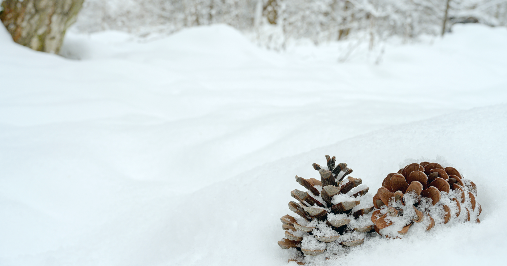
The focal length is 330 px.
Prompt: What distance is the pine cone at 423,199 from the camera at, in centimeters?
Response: 19.9

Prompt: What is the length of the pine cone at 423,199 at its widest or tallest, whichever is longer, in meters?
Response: 0.063

